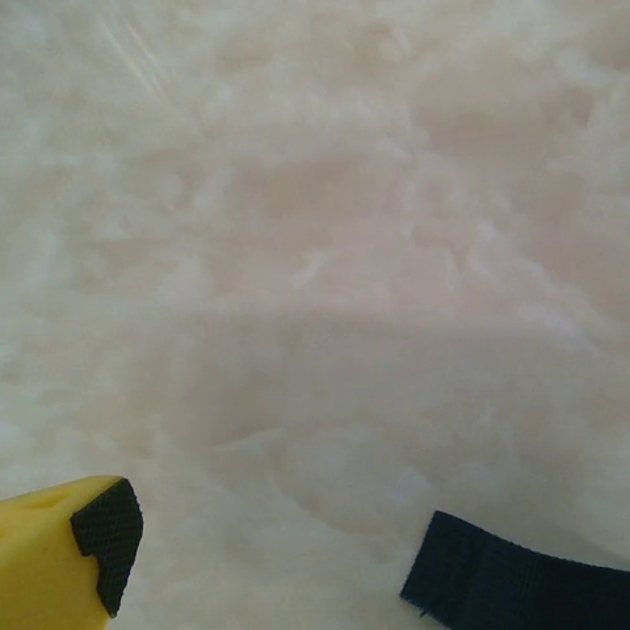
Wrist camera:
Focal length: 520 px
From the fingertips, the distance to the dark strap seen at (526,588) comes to 6.7 cm.
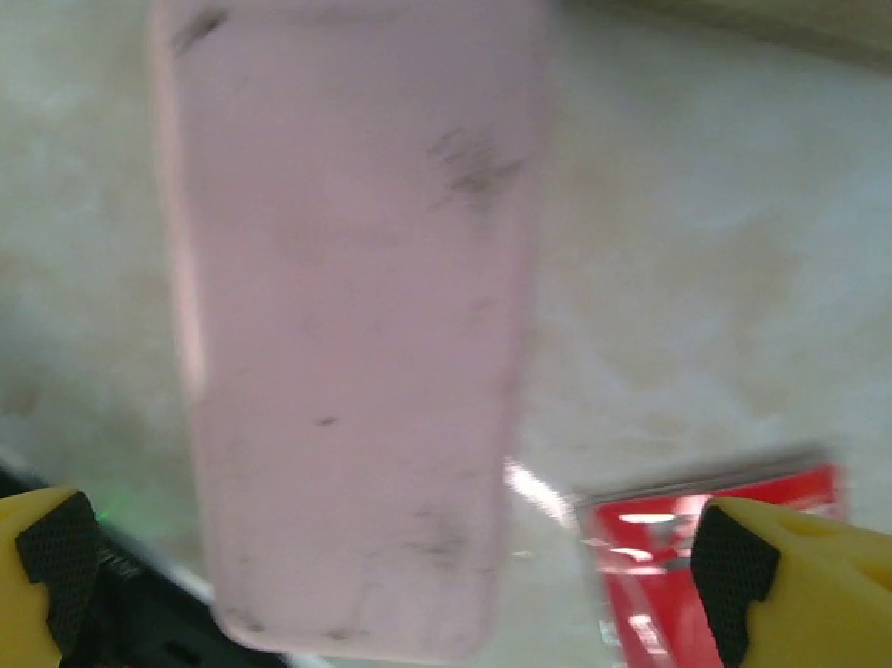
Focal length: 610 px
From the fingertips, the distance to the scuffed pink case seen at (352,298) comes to 6.9 cm.
